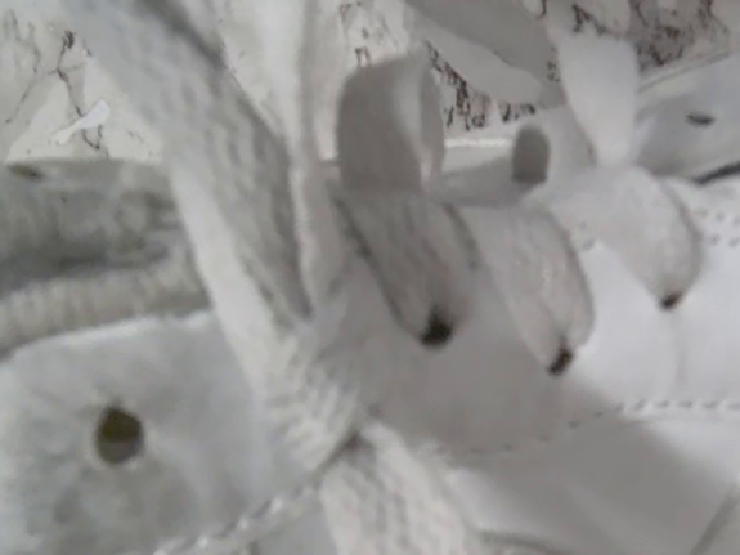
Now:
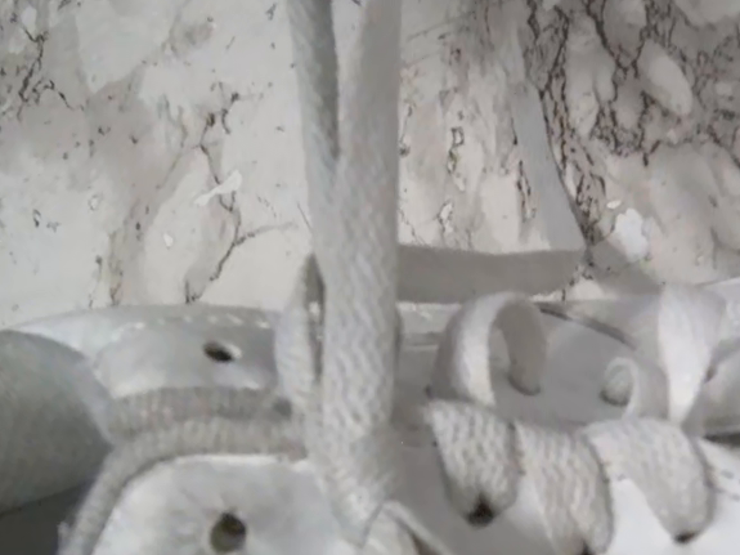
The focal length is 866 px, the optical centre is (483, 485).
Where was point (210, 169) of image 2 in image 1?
[70, 99]
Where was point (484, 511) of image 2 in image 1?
moved
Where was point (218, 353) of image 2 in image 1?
moved
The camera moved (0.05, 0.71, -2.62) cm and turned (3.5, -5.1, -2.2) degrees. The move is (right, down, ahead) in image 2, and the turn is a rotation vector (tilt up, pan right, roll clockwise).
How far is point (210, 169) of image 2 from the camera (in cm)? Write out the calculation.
Match in image 1: (70, 99)
Lens distortion: small, but non-square pixels can throw off triangulation
Depth by eye ~ 26.0 cm
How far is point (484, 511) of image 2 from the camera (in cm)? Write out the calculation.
Match in image 1: it moved, so can't triangulate
Depth by eye ~ 10.7 cm
